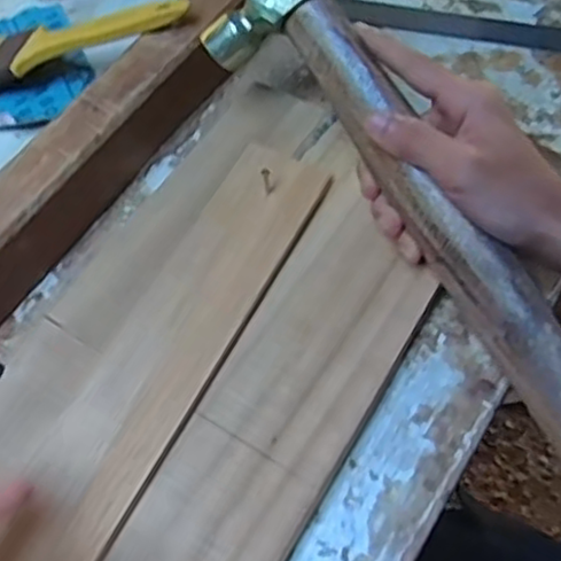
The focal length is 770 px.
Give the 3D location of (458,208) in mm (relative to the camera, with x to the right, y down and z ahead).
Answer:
(81, -33, 345)

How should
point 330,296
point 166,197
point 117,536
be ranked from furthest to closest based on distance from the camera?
point 166,197 → point 330,296 → point 117,536

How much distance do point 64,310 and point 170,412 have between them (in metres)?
0.082

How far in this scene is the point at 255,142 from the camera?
1.355 feet

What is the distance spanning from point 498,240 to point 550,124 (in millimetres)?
122

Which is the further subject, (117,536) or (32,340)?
(32,340)

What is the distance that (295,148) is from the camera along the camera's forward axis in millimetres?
411

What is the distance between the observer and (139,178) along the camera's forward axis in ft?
1.454

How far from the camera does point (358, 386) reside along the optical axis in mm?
355

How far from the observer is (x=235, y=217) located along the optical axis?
39.4 cm

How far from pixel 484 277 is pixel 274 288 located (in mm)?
102

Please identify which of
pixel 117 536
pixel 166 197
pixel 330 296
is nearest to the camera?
pixel 117 536

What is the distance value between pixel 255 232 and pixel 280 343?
60mm

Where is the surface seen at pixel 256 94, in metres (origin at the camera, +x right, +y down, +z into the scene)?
(-0.014, -0.109, 0.444)

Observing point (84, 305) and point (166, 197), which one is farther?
point (166, 197)

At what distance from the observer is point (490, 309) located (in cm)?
34.9

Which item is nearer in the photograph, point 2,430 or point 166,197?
point 2,430

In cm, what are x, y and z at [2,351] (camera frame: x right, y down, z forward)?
(-14.0, 3.5, 40.2)

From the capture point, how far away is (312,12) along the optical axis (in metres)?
0.371

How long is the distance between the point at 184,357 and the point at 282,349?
1.81 inches

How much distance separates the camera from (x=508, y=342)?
13.65 inches

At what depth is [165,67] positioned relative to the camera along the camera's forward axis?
41.7cm
